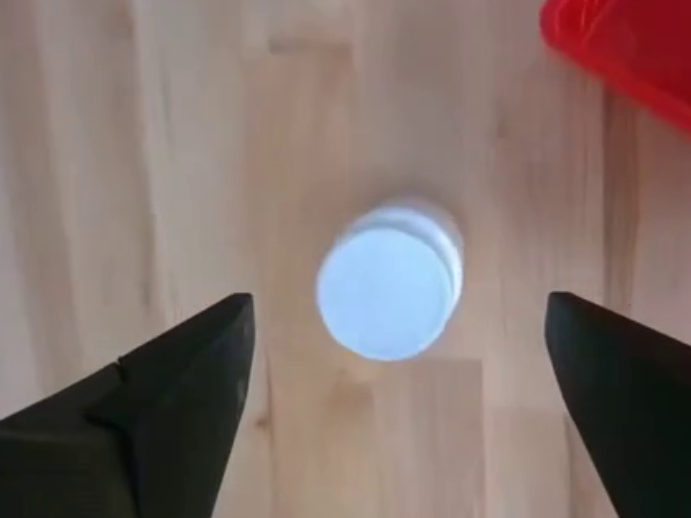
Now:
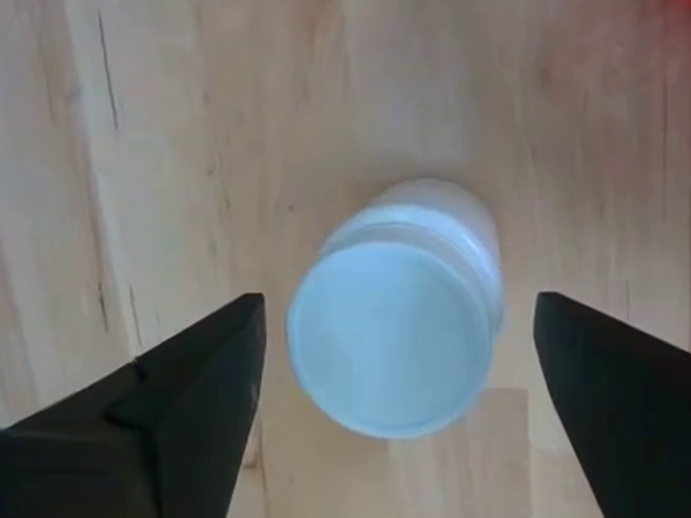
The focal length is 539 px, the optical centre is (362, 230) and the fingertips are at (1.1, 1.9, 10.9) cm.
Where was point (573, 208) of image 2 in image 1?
[519, 223]
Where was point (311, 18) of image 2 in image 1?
[330, 73]
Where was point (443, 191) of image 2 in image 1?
[424, 205]
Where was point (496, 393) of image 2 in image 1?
[457, 363]
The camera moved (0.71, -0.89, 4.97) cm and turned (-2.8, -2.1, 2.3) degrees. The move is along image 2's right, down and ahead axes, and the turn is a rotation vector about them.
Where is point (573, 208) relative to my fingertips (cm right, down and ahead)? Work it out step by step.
In image 1: (519, 223)
Lens distortion: small
Without the rotation = (519, 223) rotated by (2.8, 2.1, -2.3) degrees = (540, 190)
Parallax in x = 540 − 573 = -33 px
Pixels from centre = 540 − 362 = 178 px
Depth = (focal length × move right − pixels from centre × move ahead) / parallax = (539 × 0.71 − 178 × 4.97) / (-33) = (382.69 − 884.66) / (-33) = -501.97 / (-33) = 15.2 cm
Right of the camera = (x − centre x) × depth / focal length = (573 − 362) × 15.2 / 539 = 6.0 cm
Down from the camera = (y − centre y) × depth / focal length = (208 − 230) × 15.2 / 539 = -0.6 cm
From the fingertips = (right, down, depth) − fingertips = (6.0, -0.6, 15.2) − (1.1, 1.9, 10.9) = (4.9, -2.5, 4.3) cm
Between the fingers? no
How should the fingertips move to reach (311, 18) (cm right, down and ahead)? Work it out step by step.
In image 1: (330, 73)
Lens distortion: small
Without the rotation = (330, 73) rotated by (2.8, 2.1, -2.3) degrees = (343, 45)
Parallax in x = 343 − 311 = 32 px
Pixels from centre = 343 − 362 = -19 px
Depth = (focal length × move right − pixels from centre × move ahead) / parallax = (539 × 0.71 − (-19) × 4.97) / 32 = (382.69 − (-94.43)) / 32 = 477.12 / 32 = 14.9 cm
Right of the camera = (x − centre x) × depth / focal length = (311 − 362) × 14.9 / 539 = -1.4 cm
Down from the camera = (y − centre y) × depth / focal length = (18 − 230) × 14.9 / 539 = -5.9 cm
From the fingertips = (right, down, depth) − fingertips = (-1.4, -5.9, 14.9) − (1.1, 1.9, 10.9) = (-2.5, -7.8, 4.0) cm
Between the fingers? no
